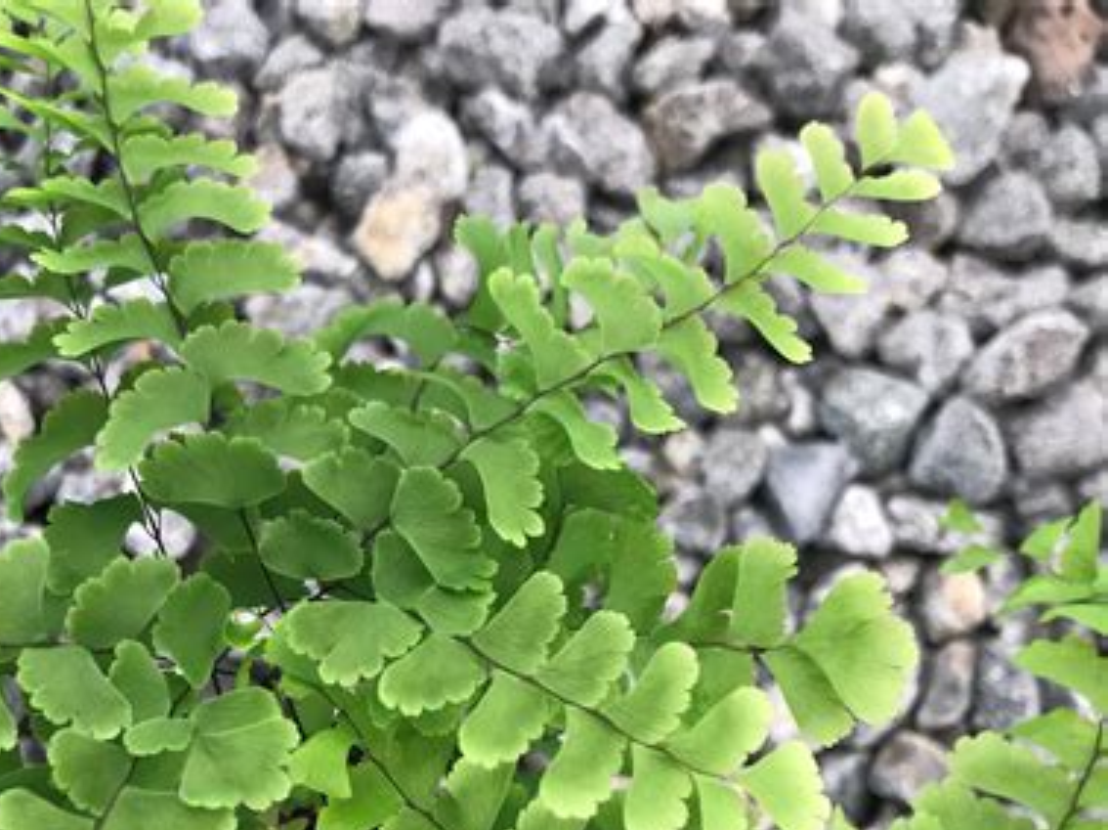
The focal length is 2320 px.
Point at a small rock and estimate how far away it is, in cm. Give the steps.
Location: (974, 104)
Edges: (957, 186), (986, 36)
Size in pixels = sqrt((986 - 957)**2 + (186 - 36)**2) = 153 px
Physical size ~ 2.5 cm
Depth = focal length * physical size / size in pixels = 2320 * 2.5 / 153 = 37.9 cm
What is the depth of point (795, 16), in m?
0.383
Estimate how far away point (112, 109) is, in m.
0.266
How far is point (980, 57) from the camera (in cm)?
38.4
